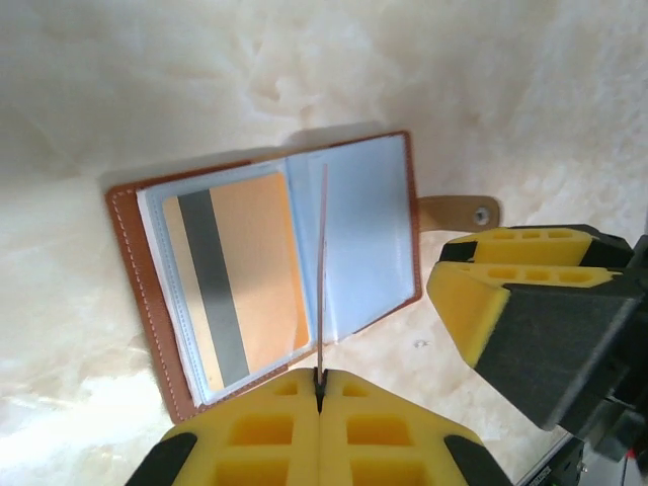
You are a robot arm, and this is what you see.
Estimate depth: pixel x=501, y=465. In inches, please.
14.7in

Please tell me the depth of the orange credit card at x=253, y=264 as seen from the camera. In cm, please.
17.2cm

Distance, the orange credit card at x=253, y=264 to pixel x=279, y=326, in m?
0.034m

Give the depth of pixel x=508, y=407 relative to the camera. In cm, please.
36.0cm

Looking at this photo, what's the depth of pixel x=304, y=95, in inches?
7.2in

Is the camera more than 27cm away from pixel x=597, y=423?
no

